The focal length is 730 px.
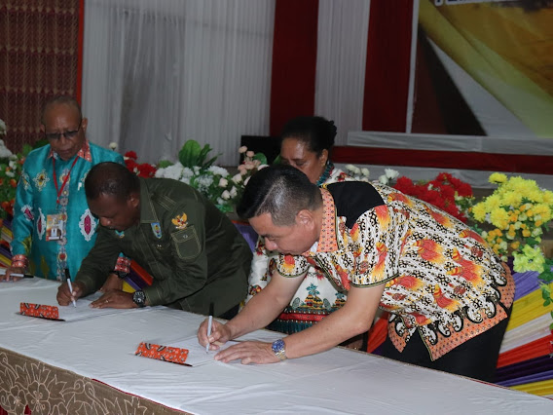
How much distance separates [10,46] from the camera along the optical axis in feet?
27.0

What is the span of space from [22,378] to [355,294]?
85 cm

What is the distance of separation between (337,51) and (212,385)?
35.6ft

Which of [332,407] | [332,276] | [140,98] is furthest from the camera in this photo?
[140,98]

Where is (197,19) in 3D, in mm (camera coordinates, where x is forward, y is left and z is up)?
(10509, 1151, 2718)

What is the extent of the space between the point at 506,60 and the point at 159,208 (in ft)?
30.9

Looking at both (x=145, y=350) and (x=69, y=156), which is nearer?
(x=145, y=350)

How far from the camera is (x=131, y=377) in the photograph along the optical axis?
5.38ft

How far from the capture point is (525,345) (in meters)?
2.66

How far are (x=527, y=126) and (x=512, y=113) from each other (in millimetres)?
289

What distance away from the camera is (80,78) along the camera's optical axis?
355 inches

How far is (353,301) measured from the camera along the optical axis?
1.67 meters

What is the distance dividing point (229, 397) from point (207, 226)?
1114mm

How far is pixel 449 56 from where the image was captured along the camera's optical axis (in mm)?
11141

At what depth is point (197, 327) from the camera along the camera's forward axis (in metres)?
2.13

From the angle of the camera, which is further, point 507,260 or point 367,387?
point 507,260

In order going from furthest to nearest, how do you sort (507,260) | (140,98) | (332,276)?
(140,98), (507,260), (332,276)

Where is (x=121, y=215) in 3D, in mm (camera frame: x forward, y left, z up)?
(2278, 489, -26)

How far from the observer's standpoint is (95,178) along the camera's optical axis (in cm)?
223

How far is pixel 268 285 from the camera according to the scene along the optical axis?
1.98 meters

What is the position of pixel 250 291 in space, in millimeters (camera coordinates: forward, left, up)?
(2736, 97, -318)

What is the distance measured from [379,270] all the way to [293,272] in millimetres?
333

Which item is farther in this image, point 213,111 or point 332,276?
point 213,111
